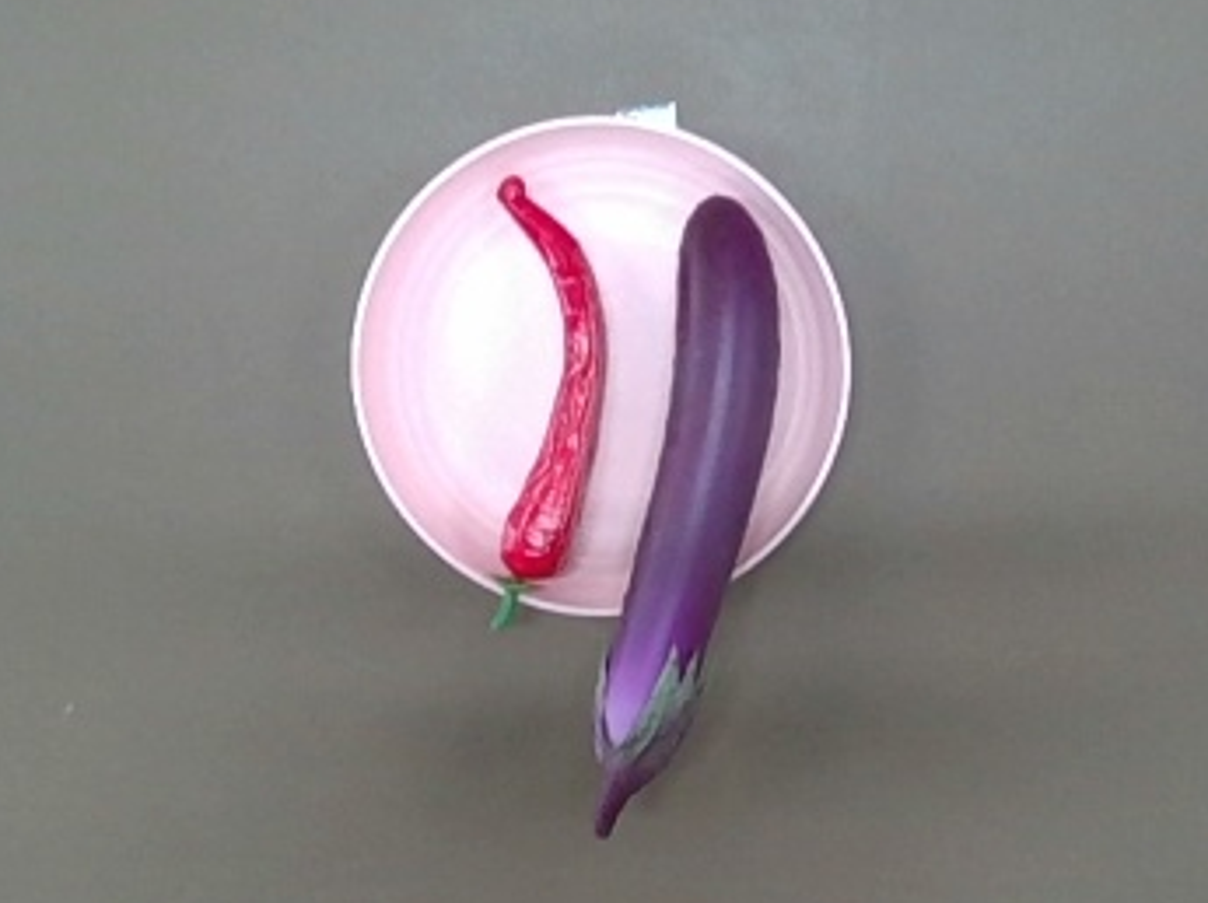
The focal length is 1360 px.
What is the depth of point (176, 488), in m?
0.57
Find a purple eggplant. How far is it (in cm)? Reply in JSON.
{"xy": [726, 281], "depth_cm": 49.0}
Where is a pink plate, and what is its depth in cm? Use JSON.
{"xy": [453, 369], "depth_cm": 55.0}
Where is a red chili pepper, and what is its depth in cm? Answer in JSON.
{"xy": [537, 533], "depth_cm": 54.3}
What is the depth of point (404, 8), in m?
0.54
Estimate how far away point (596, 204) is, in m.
0.54
